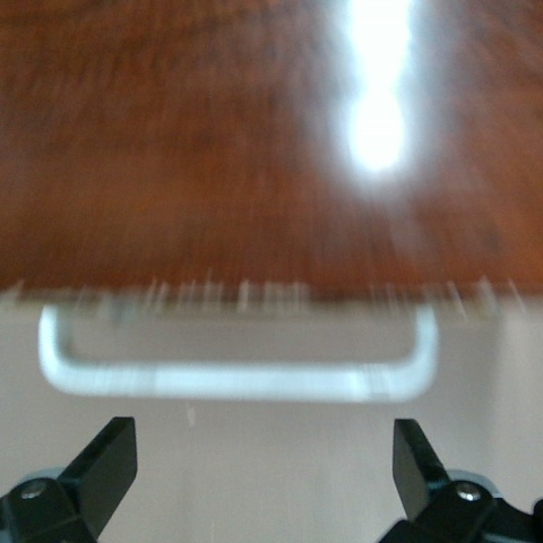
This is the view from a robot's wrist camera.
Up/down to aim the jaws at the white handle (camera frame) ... Up
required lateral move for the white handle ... Right
